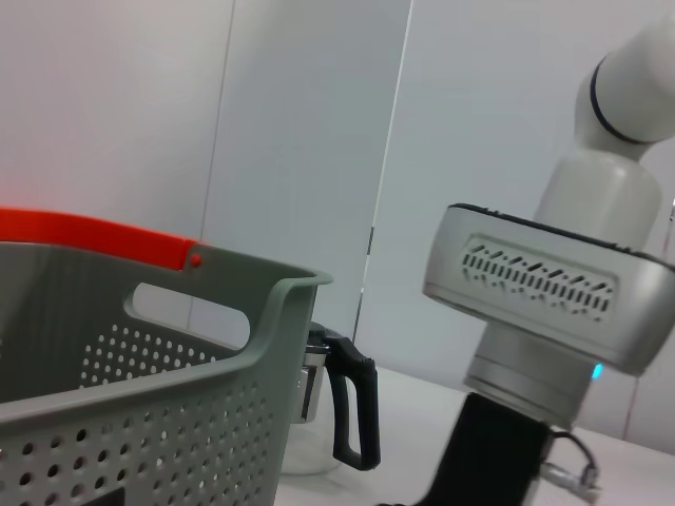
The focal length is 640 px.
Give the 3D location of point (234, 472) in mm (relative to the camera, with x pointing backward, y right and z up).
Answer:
(-316, -47, -105)

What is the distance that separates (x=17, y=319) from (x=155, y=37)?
0.259 metres

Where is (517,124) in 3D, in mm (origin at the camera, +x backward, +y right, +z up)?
(-898, 259, 185)

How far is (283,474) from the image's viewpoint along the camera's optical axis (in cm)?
55.3

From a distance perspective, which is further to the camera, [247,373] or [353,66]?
[353,66]

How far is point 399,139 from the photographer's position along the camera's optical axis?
96.9 cm

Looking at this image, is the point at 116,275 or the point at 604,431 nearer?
the point at 116,275

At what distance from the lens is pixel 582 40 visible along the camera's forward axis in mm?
862

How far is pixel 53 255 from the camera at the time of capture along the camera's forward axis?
1.562ft

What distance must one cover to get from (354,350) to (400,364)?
1.420ft

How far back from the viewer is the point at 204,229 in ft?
2.128

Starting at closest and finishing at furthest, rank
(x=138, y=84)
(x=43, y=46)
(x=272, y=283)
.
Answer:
(x=272, y=283), (x=43, y=46), (x=138, y=84)

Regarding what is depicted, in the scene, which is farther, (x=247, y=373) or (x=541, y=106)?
(x=541, y=106)

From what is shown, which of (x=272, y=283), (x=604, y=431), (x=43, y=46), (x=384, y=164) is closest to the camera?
(x=272, y=283)

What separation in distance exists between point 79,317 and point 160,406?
0.822 feet

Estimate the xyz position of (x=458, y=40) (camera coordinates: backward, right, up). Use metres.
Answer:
(-0.932, 0.184, 0.314)

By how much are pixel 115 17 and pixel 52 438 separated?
0.396 m

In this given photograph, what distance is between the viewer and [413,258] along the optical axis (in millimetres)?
959

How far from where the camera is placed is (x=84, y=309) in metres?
0.477

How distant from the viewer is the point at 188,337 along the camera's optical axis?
17.45 inches

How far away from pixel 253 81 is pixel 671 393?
0.634m

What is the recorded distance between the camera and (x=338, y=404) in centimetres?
55.0

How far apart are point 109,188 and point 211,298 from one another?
0.557ft
